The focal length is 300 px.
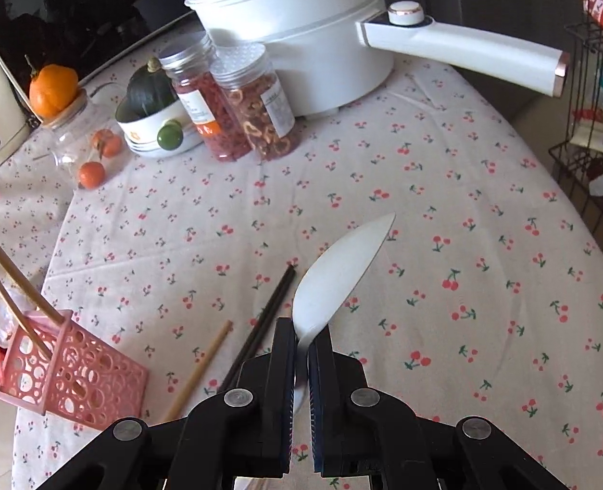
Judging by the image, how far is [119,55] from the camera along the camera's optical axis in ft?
1.603

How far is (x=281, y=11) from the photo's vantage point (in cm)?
28.4

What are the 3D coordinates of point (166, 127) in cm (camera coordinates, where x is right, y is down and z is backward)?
(-15.1, -13.0, -36.0)

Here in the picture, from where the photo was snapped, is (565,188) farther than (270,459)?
Yes

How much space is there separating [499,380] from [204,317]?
23.3 centimetres

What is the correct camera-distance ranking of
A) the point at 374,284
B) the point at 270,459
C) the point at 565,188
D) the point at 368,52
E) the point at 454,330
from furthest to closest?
the point at 565,188, the point at 368,52, the point at 374,284, the point at 454,330, the point at 270,459

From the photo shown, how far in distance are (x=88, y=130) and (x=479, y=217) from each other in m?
0.506

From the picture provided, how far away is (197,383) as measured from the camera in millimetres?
255

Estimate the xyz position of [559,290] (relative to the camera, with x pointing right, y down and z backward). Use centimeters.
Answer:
(18.7, 3.5, -20.7)

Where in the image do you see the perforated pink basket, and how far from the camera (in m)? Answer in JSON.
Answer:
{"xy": [73, 381], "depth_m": 0.191}

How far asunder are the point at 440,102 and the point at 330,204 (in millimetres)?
187

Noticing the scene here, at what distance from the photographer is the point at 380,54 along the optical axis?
0.359m

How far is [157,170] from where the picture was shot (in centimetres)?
43.8

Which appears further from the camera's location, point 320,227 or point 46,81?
point 46,81

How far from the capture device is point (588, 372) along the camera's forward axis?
16.6 cm

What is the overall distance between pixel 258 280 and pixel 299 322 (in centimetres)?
18.4

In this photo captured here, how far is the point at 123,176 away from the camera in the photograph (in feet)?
1.499

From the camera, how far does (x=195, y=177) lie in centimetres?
40.5
